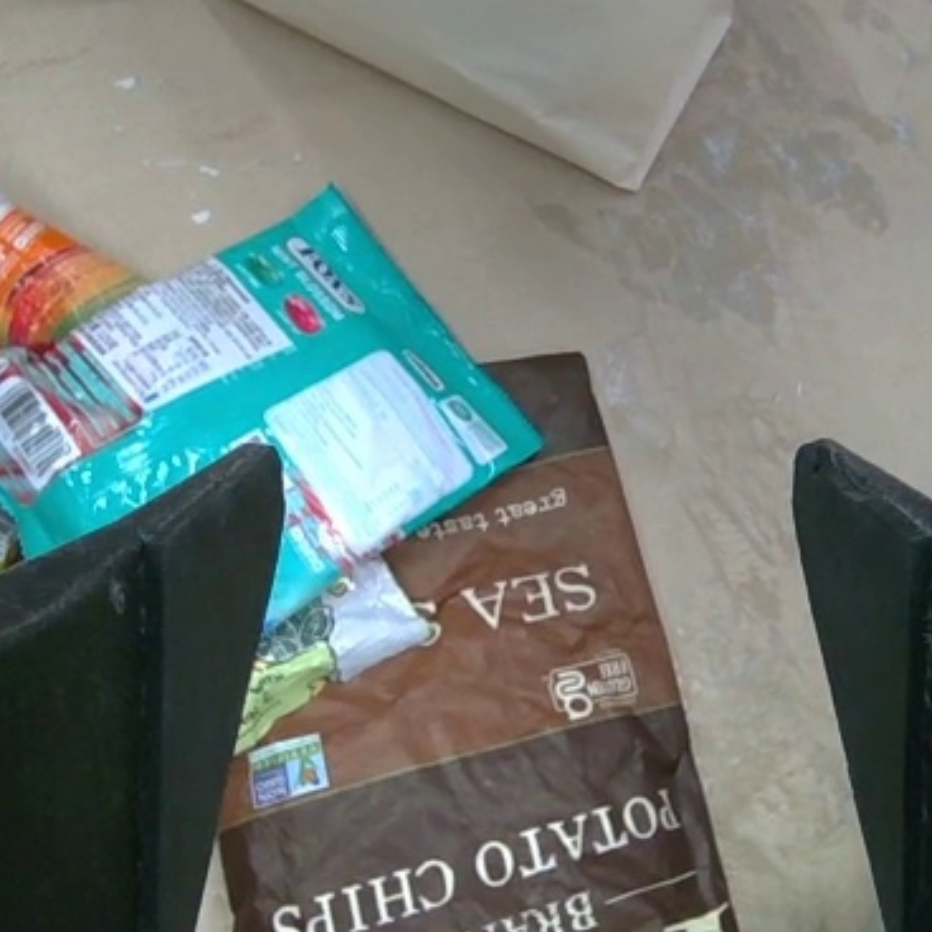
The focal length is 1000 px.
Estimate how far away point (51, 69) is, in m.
0.416
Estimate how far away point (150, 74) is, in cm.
42.4
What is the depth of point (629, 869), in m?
0.321
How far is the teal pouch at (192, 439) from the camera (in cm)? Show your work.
Actual size ≈ 16.8 cm
Opposite edges: (24, 551), (417, 291)
Size in the image = √((417 − 24)² + (551 − 291)²) = 471 px
Depth = focal length × actual size ÷ size in the image = 1000 × 16.8 ÷ 471 = 35.7 cm
